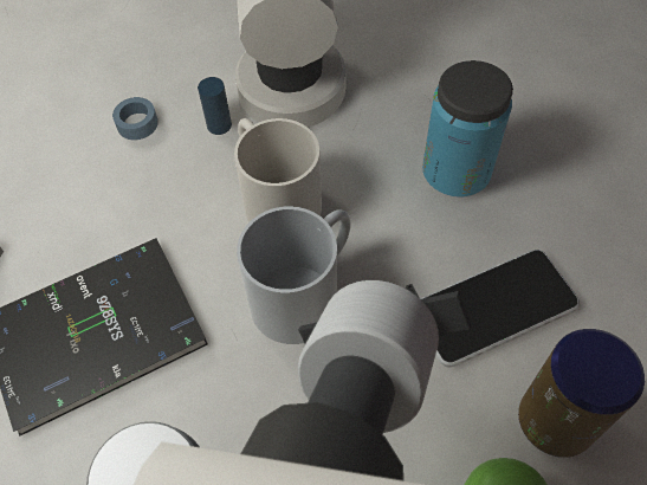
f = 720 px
The distance from the book at (89, 335) to the can at (581, 392) is 0.428 m.
The camera is separated from the point at (557, 272) by 0.699 m.
The range from the camera to the point at (95, 353) is 0.657 m.
From the camera, the point at (226, 85) is more distant than the mug at (290, 263) by 0.139 m.
The depth of the book at (89, 335) is 0.666 m.
